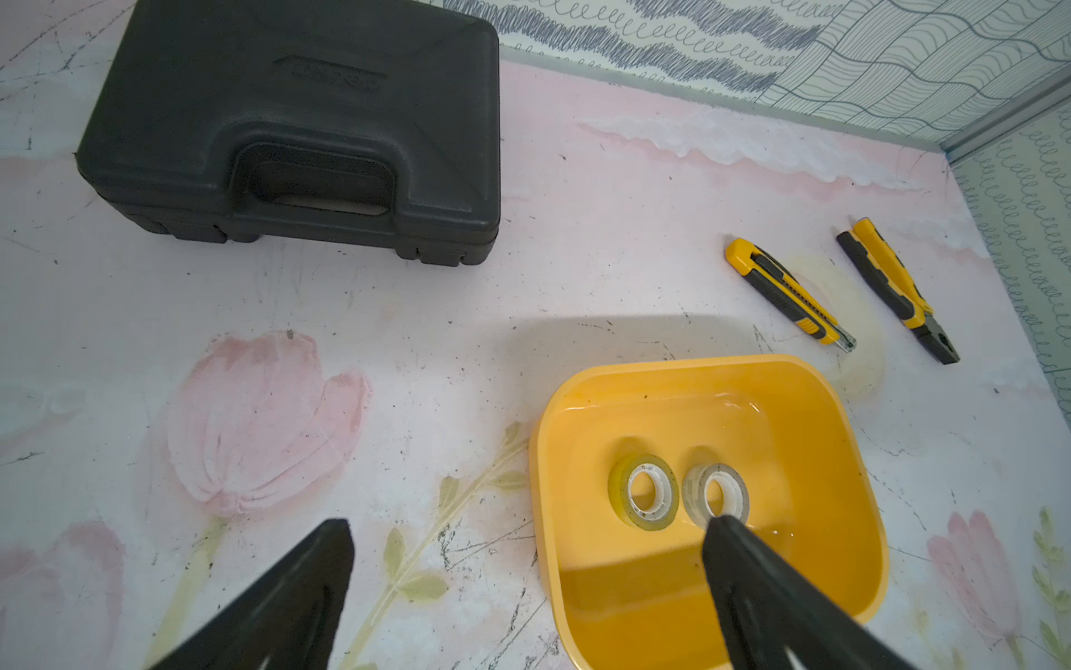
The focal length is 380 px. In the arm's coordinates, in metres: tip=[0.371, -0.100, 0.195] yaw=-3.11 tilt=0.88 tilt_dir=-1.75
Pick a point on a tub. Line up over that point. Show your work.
Tub: pixel (539, 464)
Where the gripper would land: (465, 508)
Error right in the image ~ 0.034 m
Error up in the image ~ 0.023 m
Image right, in the arm's axes = (cos(yaw), sin(yaw)) = (cos(-3.11), sin(-3.11)) = (-1.000, -0.032)
Image up, in the arm's axes = (-sin(yaw), cos(yaw)) = (0.032, -1.000)
Move = error right * image right + error up * image up = 0.034 * (-1.000, -0.032) + 0.023 * (0.032, -1.000) = (-0.033, -0.024) m
Target = tip + move = (0.371, -0.100) + (-0.033, -0.024) = (0.338, -0.124) m
Length of the move = sqrt((-0.033)**2 + (-0.024)**2) = 0.041 m
Lined up before moving (within 0.02 m)? 0.041 >= 0.02, so no
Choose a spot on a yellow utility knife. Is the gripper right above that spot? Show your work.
Yellow utility knife: pixel (787, 296)
Where the gripper would land: (465, 508)
Error right in the image ~ 0.300 m
Error up in the image ~ 0.174 m
Image right, in the arm's axes = (cos(yaw), sin(yaw)) = (cos(-3.11), sin(-3.11)) = (-1.000, -0.032)
Image up, in the arm's axes = (-sin(yaw), cos(yaw)) = (0.032, -1.000)
Move = error right * image right + error up * image up = 0.300 * (-1.000, -0.032) + 0.174 * (0.032, -1.000) = (-0.294, -0.184) m
Target = tip + move = (0.371, -0.100) + (-0.294, -0.184) = (0.077, -0.284) m
Length of the move = sqrt((-0.294)**2 + (-0.184)**2) = 0.347 m
Lined up (within 0.02 m)? 0.347 >= 0.02, so no
